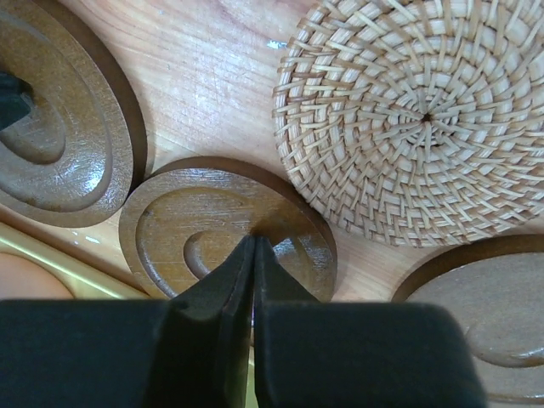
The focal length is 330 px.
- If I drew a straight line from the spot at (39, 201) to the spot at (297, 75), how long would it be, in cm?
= 14.5
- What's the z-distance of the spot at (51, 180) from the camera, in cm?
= 16.1
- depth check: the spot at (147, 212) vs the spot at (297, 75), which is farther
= spot at (147, 212)
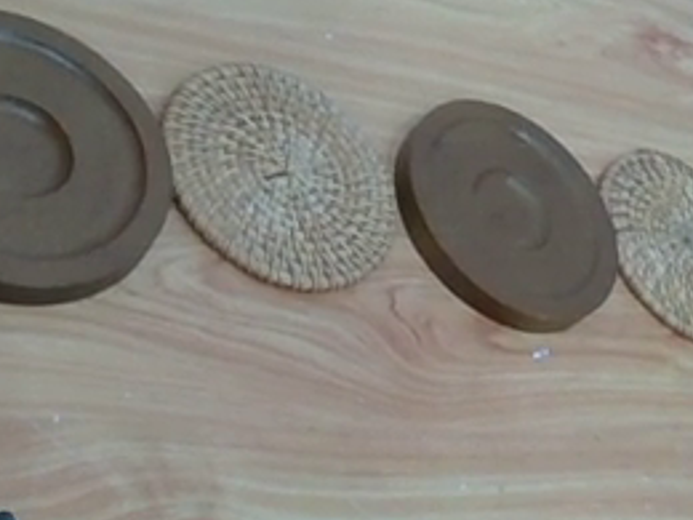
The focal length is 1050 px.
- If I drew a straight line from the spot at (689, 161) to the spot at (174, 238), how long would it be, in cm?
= 31.1
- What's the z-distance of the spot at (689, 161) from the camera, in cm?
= 56.5
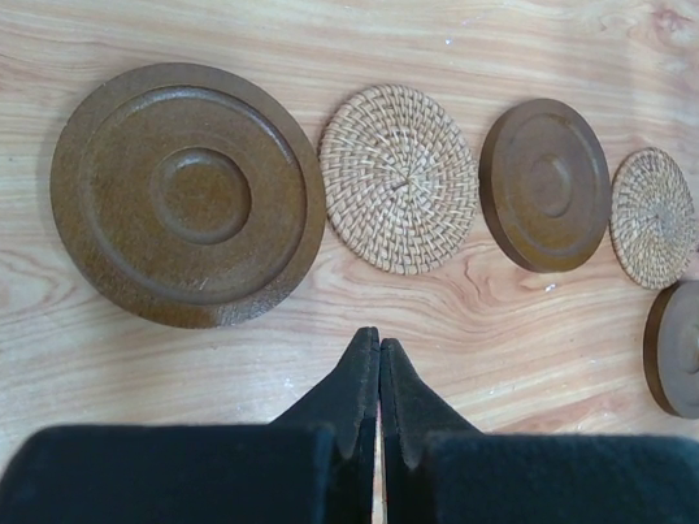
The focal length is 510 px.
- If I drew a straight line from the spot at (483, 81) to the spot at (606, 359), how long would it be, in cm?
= 20.7
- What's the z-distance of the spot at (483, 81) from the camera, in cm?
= 30.3
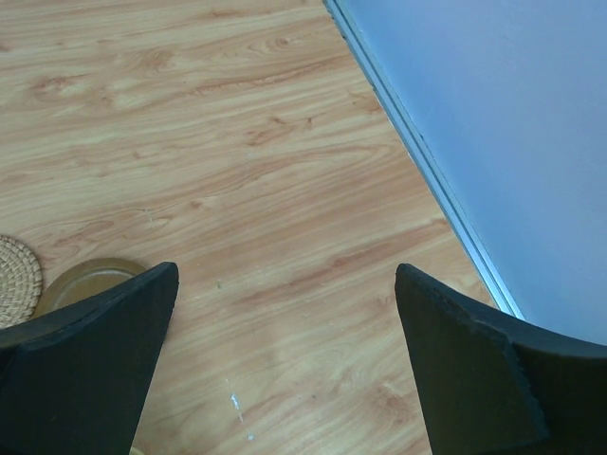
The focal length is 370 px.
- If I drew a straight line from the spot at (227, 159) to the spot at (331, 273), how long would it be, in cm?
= 16.7
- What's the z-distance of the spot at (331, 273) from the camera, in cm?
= 38.2
